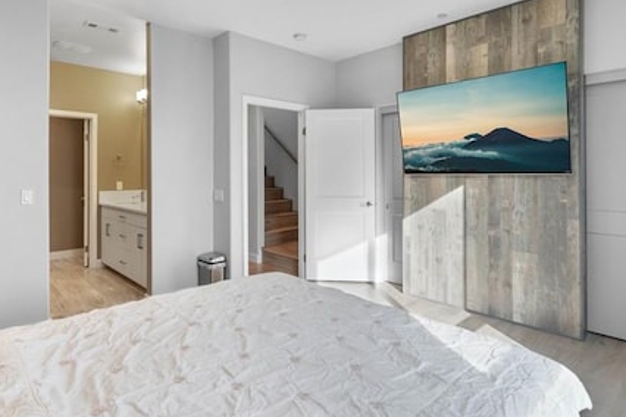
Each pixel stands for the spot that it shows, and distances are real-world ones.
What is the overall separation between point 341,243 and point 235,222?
1.26 meters

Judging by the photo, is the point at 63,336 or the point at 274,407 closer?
the point at 274,407

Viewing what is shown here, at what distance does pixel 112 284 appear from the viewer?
180 inches

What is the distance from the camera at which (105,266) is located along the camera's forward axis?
527 centimetres

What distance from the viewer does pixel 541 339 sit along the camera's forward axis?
3.12 m

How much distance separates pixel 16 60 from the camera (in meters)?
2.79

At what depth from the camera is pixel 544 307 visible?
10.7 feet

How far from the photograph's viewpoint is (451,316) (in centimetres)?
359

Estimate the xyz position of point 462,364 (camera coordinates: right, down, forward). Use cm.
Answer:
(51, 53, 146)

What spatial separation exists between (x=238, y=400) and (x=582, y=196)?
2973 mm

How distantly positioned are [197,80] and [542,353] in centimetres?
363

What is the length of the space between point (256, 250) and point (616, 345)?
162 inches

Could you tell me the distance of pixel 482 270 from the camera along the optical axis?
11.8 ft

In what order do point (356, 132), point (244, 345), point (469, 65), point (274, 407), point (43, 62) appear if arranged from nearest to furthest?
1. point (274, 407)
2. point (244, 345)
3. point (43, 62)
4. point (469, 65)
5. point (356, 132)

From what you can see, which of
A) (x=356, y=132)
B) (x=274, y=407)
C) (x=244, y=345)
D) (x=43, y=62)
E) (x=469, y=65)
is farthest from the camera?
(x=356, y=132)

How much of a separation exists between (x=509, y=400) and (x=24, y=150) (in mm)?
3246

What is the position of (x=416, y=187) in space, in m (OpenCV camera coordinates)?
(1.02, -0.23, 4.01)

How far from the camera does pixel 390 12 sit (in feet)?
10.9

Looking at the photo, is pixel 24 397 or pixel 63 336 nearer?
pixel 24 397

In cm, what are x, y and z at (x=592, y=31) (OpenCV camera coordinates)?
(207, -131, 290)

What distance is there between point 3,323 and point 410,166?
349cm

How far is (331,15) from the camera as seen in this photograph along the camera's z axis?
3.37 metres
